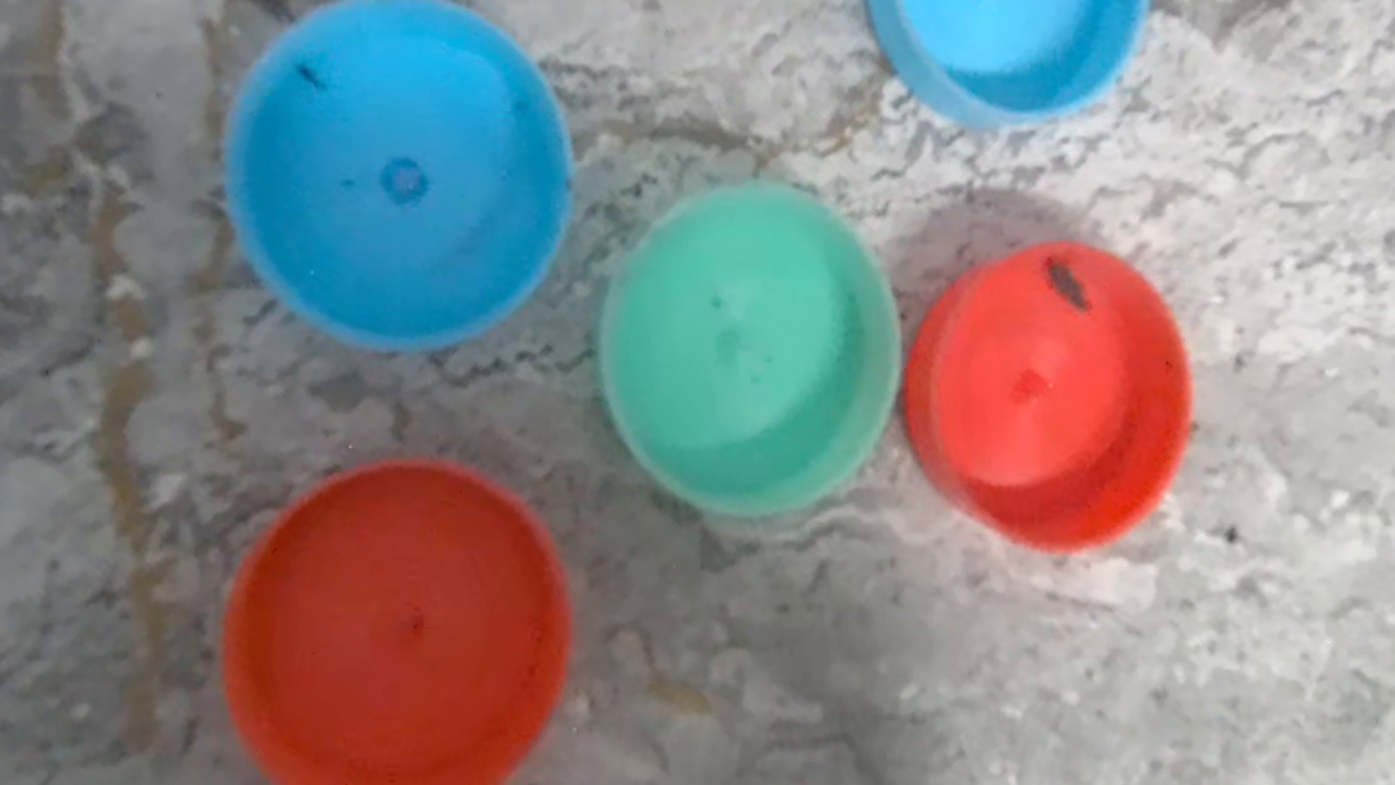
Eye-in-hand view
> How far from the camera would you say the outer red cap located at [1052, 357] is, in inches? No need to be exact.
5 inches
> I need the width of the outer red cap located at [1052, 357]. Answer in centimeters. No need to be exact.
3 centimeters
